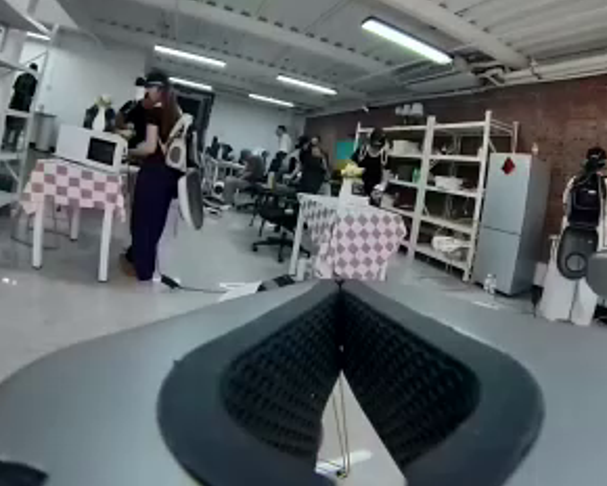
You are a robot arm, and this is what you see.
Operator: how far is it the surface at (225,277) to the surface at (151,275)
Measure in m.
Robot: 0.61m.
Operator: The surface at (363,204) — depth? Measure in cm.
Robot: 269cm.
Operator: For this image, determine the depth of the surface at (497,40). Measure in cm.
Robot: 271cm.
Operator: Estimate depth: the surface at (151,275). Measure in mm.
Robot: 2377mm.
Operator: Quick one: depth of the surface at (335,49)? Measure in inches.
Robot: 158in.
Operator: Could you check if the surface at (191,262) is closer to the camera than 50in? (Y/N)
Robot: N.
